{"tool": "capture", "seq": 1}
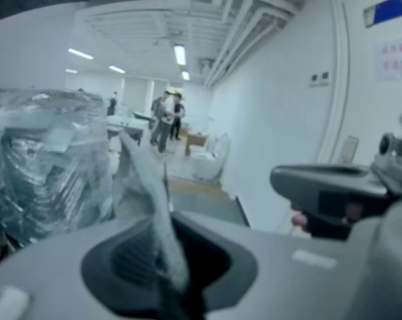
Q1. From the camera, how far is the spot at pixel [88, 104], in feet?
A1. 1.5

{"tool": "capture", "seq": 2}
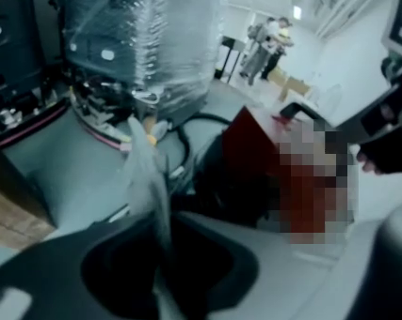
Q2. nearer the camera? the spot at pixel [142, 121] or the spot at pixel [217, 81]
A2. spot at pixel [142, 121]

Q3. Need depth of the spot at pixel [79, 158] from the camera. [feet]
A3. 1.5

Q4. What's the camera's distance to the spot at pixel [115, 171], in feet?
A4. 1.6

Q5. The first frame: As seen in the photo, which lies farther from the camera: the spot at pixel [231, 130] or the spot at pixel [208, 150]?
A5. spot at pixel [208, 150]

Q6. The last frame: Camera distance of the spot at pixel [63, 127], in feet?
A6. 1.6

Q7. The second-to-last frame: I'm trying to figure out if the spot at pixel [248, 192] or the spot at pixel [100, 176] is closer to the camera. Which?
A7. spot at pixel [100, 176]

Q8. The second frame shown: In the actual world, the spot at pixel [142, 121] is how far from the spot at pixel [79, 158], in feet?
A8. 1.0

